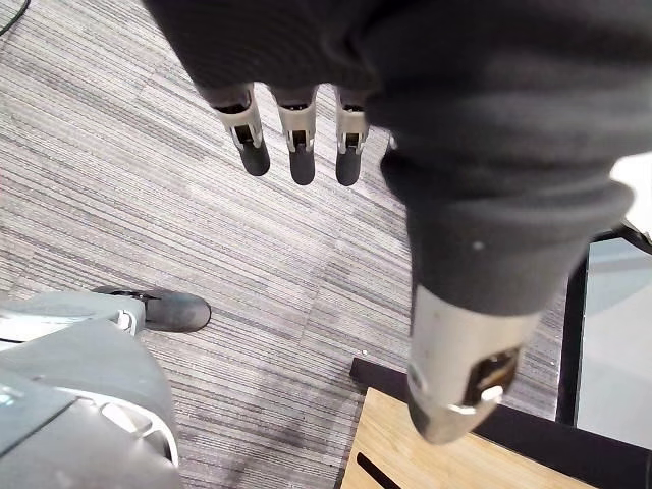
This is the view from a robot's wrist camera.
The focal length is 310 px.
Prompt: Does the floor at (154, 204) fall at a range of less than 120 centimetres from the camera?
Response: yes

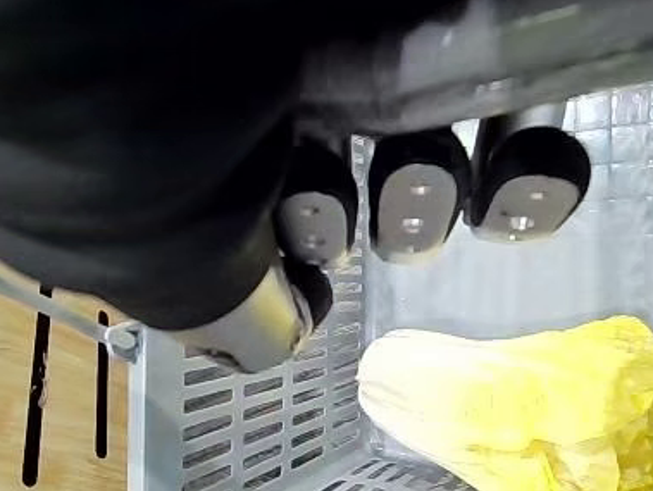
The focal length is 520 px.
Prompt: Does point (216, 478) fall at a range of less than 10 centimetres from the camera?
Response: no

